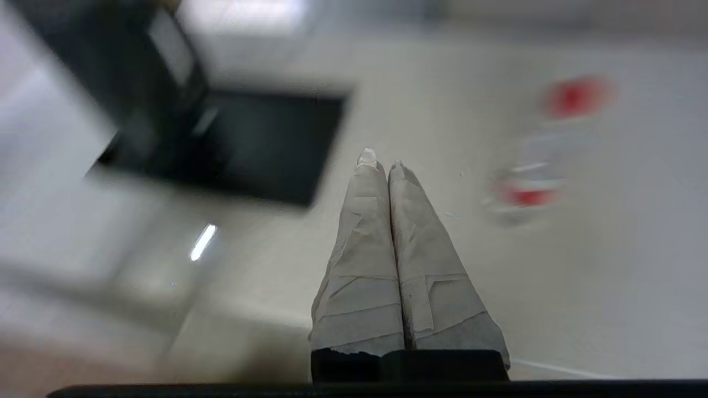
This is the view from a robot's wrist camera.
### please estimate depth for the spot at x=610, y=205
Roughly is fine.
~44 cm.

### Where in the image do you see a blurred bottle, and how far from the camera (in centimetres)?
x=531, y=166, 48 cm

